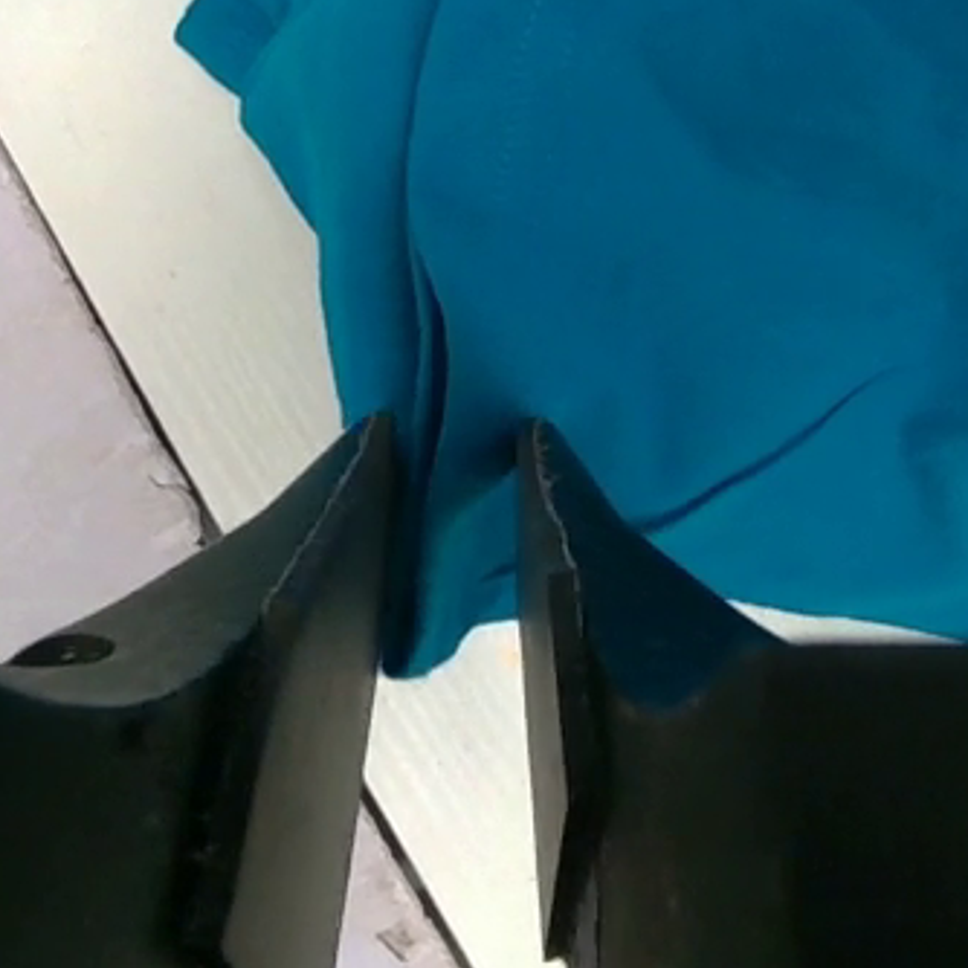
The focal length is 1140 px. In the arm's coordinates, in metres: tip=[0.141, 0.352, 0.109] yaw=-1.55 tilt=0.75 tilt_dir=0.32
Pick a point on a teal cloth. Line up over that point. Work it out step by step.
Teal cloth: at (827, 56)
Where the gripper would land: (483, 420)
Gap right in the image: about 0.045 m
Gap up in the image: about 0.052 m
Image right, in the arm's axes = (cos(yaw), sin(yaw)) = (cos(-1.55), sin(-1.55)) = (0.021, -1.000)
Image up, in the arm's axes = (-sin(yaw), cos(yaw)) = (1.000, 0.021)
Move = gap right * image right + gap up * image up = 0.045 * (0.021, -1.000) + 0.052 * (1.000, 0.021) = (0.053, -0.044) m
Target = tip + move = (0.141, 0.352) + (0.053, -0.044) = (0.194, 0.308) m
Distance to move = sqrt(0.053^2 + (-0.044)^2) = 0.069 m
Lined up before moving (within 0.02 m)? 0.069 >= 0.02, so no
